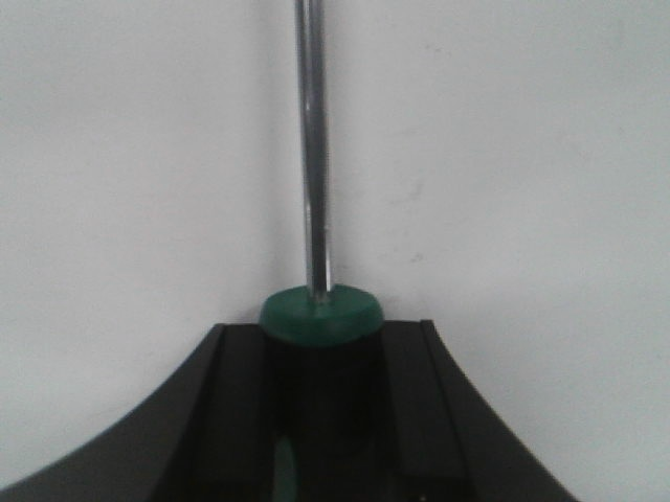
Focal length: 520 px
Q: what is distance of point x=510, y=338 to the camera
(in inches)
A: 5.3 in
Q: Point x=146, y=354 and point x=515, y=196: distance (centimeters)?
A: 10.0 cm
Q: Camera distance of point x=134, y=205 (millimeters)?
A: 122 mm
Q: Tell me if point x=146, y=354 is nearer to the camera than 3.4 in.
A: no
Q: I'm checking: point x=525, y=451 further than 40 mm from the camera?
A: yes
